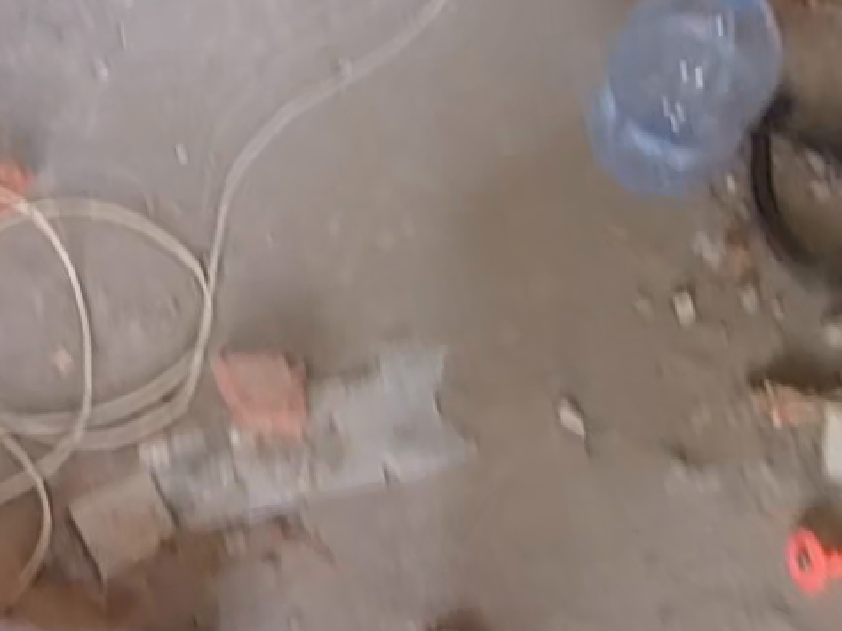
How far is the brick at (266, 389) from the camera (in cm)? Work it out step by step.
Edges: (215, 385), (308, 385)
Real span ≈ 14.4 cm
Span in the image = 308 − 215 = 93 px
Focal length ≈ 1040 px
Distance from the camera = focal length × real span / span in the image = 1040 × 14.4 / 93 = 161.0 cm
